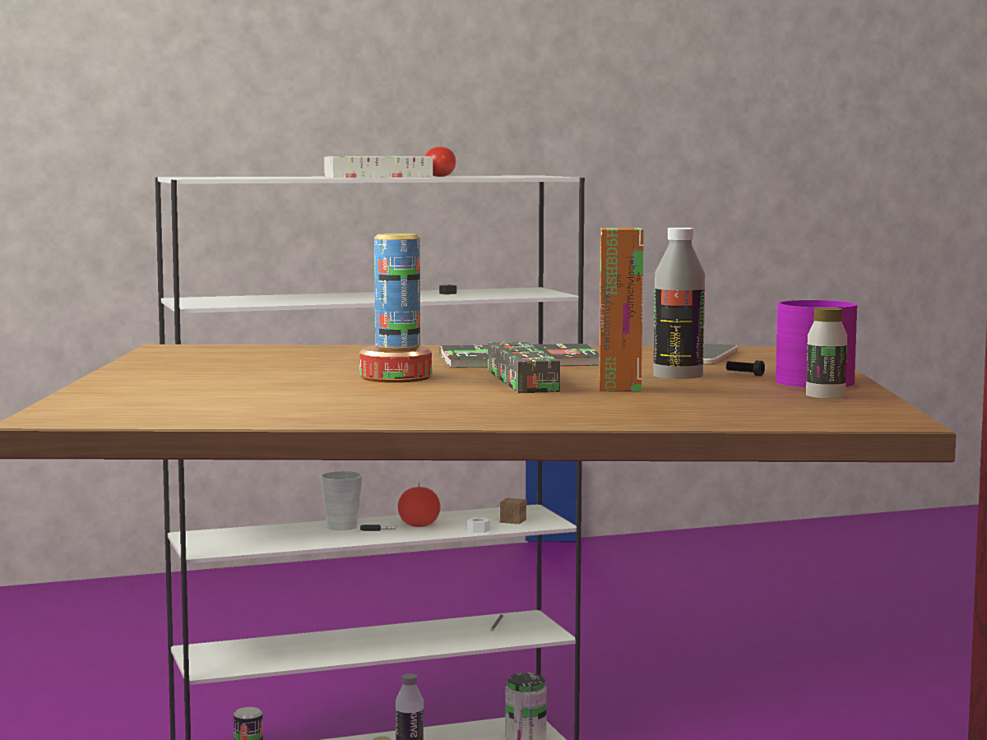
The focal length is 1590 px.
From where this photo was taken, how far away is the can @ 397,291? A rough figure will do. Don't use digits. One hundred eighty-three centimetres.
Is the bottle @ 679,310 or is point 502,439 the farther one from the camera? The bottle @ 679,310.
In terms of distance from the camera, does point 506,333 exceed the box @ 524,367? Yes.
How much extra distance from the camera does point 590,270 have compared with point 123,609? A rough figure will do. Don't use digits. Sixty-six centimetres.
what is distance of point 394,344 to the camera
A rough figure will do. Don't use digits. One hundred eighty-four centimetres.
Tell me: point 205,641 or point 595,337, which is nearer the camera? Point 205,641.
